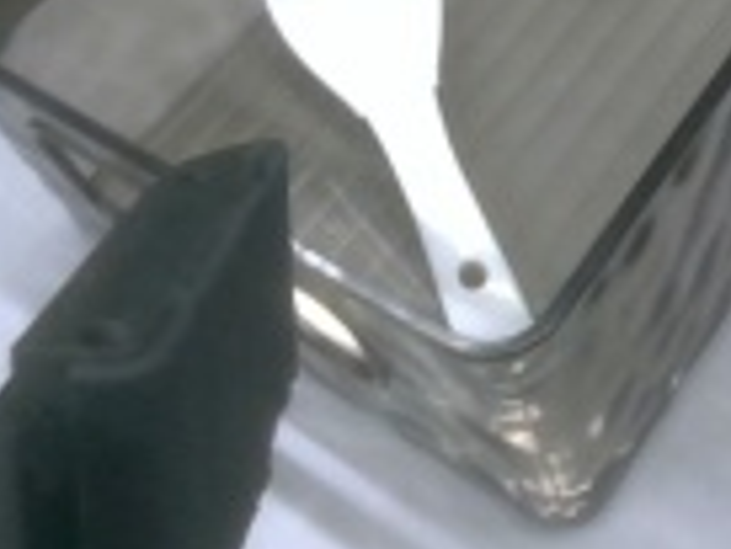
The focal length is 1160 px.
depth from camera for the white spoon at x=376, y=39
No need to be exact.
0.27 metres
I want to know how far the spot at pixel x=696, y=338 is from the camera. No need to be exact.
0.22 metres
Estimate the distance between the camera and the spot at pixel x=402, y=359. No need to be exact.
0.18 metres
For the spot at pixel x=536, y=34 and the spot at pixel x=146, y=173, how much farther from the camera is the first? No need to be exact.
0.09 metres
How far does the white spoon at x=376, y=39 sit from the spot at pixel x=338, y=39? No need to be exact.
0.01 metres
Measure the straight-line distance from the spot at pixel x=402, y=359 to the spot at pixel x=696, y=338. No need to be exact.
0.07 metres
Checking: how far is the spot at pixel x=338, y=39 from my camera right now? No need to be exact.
0.27 metres
